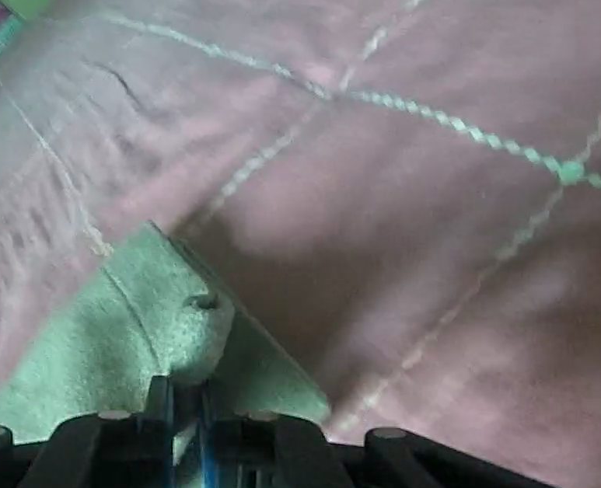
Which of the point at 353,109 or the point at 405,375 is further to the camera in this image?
the point at 353,109

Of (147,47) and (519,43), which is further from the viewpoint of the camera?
(147,47)

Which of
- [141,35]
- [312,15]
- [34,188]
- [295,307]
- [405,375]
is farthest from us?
[141,35]

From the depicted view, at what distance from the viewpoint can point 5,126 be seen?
2.117 ft

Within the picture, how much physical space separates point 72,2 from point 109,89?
1.851 ft

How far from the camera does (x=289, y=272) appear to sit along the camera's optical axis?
0.23 meters

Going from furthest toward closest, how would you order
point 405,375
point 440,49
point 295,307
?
point 440,49
point 295,307
point 405,375

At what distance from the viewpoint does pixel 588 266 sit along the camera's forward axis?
16.4 centimetres

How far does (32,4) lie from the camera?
1.63 metres

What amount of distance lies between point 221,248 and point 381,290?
0.313 ft

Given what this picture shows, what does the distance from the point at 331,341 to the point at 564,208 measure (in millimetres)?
93

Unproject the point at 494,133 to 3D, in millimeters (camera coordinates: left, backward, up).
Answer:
(-77, -218, 43)

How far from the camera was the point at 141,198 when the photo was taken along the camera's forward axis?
34.7 centimetres

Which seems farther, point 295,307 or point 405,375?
point 295,307

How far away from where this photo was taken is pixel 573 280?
6.46 inches

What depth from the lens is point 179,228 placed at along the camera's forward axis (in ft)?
0.99

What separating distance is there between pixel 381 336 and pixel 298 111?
155 mm

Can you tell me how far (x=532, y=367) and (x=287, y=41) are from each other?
0.28 m

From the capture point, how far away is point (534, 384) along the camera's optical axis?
15.2 centimetres

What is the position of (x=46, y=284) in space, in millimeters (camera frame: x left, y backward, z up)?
(163, -350, -26)

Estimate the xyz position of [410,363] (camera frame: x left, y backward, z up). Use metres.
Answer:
(-0.035, -0.178, -0.037)

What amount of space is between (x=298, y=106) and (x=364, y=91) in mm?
41

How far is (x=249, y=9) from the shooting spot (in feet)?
1.40
